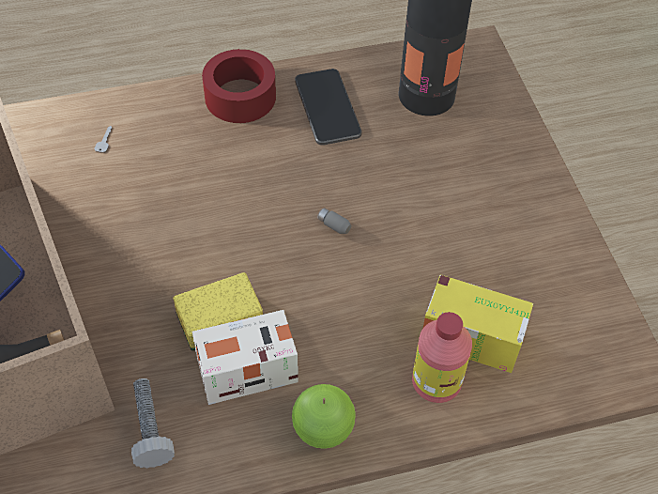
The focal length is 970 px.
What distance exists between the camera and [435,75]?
140.5 cm

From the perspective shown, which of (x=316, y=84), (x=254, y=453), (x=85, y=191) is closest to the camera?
(x=254, y=453)

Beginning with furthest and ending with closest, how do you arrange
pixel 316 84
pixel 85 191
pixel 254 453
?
pixel 316 84
pixel 85 191
pixel 254 453

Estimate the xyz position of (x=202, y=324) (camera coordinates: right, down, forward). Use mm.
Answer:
(-158, 96, 1207)

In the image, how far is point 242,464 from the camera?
1143 mm

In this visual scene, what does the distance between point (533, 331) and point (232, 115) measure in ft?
1.792

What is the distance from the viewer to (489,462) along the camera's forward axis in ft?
6.530

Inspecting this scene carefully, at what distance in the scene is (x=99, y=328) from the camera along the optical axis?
1247 millimetres

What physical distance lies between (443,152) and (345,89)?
0.615 ft

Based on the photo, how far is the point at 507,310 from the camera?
1.190 m

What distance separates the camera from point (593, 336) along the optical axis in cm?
125.2

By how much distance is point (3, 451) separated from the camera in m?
1.141

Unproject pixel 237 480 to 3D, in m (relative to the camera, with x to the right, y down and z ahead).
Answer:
(-0.107, 0.272, 1.131)

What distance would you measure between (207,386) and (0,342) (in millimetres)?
288

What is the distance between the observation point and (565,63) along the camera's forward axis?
2679mm

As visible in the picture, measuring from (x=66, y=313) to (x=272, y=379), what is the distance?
292mm

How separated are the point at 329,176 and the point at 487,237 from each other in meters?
0.245

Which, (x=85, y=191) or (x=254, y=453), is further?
(x=85, y=191)

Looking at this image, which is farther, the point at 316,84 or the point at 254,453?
the point at 316,84

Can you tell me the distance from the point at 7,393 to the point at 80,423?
0.137 m

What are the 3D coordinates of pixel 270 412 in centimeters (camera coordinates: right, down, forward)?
(-7.1, 20.2, 118.2)

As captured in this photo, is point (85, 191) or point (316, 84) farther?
point (316, 84)

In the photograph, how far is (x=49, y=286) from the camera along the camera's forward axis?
127.9 cm
